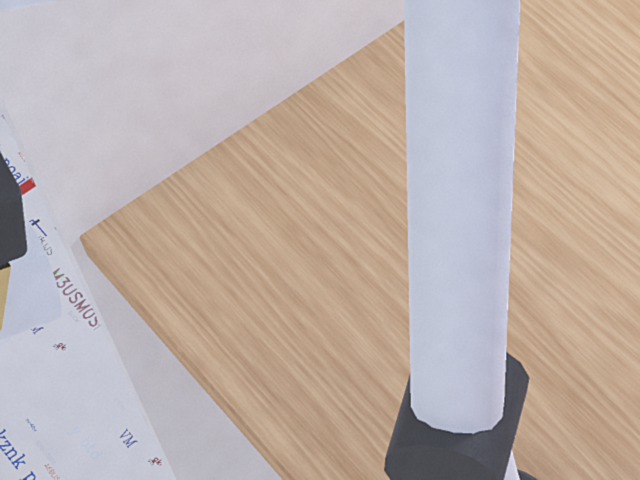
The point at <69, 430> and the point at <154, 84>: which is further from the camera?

It's the point at <69, 430>.

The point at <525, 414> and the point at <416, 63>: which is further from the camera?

It's the point at <525, 414>.

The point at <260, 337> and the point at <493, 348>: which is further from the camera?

It's the point at <260, 337>.

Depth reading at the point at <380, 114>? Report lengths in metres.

The depth is 2.00 m.

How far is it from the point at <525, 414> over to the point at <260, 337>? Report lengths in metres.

Close to 0.22 m.

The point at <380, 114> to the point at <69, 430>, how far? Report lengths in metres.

It comes to 0.91 m.

